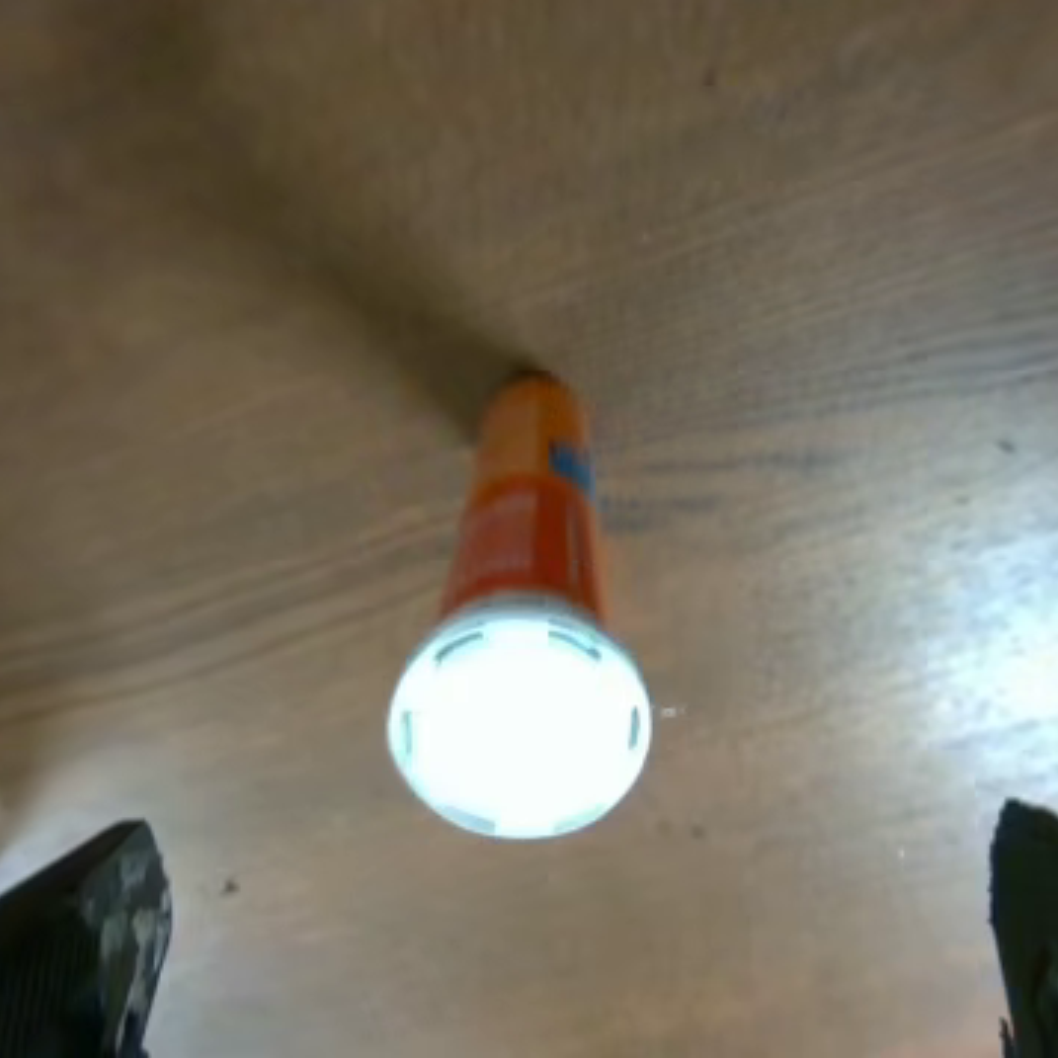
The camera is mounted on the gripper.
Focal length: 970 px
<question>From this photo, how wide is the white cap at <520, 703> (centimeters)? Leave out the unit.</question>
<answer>3</answer>
